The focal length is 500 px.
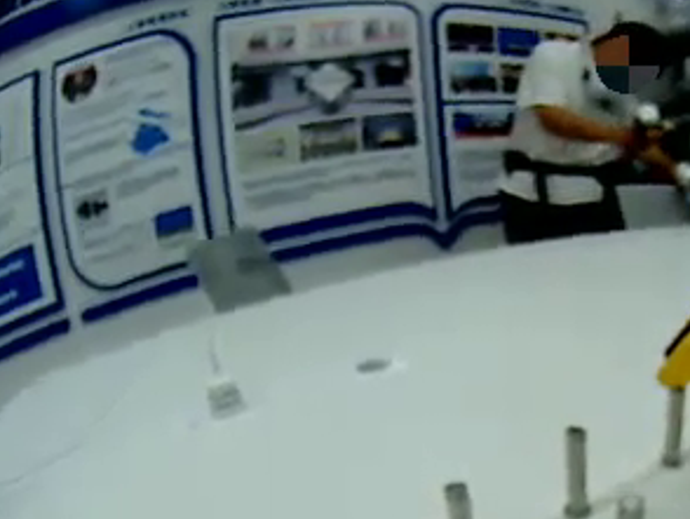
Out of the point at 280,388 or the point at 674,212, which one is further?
the point at 674,212

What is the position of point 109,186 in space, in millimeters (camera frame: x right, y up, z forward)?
(-1070, 378, 2049)

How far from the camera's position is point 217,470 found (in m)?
0.397

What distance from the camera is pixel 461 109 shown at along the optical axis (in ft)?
7.823

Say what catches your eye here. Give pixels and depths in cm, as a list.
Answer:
- pins (573, 468): 23.2 cm

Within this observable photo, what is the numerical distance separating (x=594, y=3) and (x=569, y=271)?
247.5 cm

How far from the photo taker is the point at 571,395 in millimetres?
388

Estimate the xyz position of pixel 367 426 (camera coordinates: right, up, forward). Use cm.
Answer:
(1.7, -14.3, 41.7)

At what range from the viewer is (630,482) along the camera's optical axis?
0.251 metres

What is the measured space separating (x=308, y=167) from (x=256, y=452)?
1930mm

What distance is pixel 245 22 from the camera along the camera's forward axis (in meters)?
2.094

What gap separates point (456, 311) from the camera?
28.85 inches

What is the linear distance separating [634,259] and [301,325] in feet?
2.303

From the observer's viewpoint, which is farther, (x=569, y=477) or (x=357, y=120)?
(x=357, y=120)

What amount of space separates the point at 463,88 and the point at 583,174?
0.965m

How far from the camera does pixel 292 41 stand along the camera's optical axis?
7.083 feet

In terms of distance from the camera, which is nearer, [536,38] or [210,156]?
[210,156]

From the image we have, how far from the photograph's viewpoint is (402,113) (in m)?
2.323
